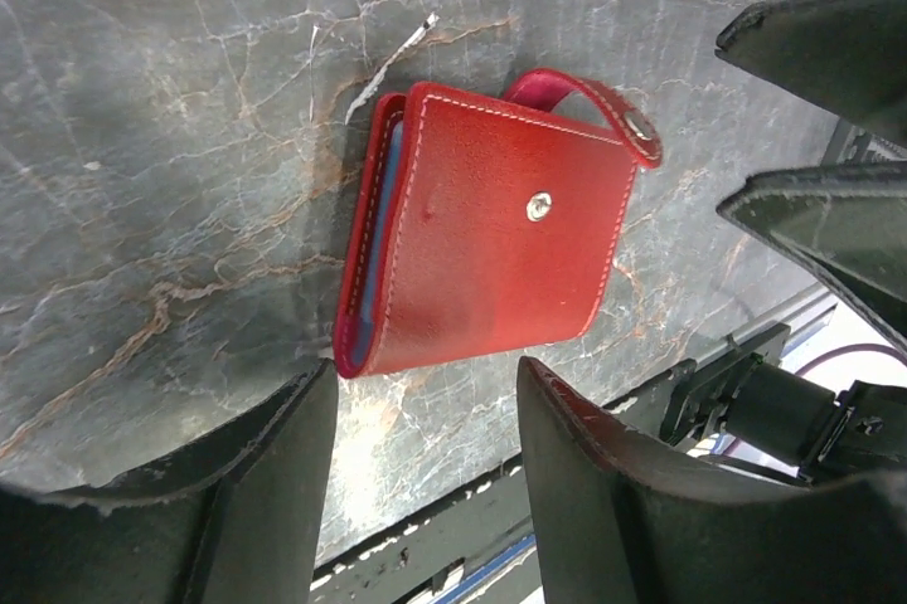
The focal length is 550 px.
Input: Is the separation between the red card holder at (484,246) and the tool tip below 0.8 inches? Return JSON.
Output: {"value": false}
Input: Is the pointing axis of your fingers within 1.5 inches of the strap? Return JSON.
Output: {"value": false}
Input: In the approach direction, what's the distance between the fingertips and the strap? Give it in inches. Return JSON.
Output: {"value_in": 2.6}
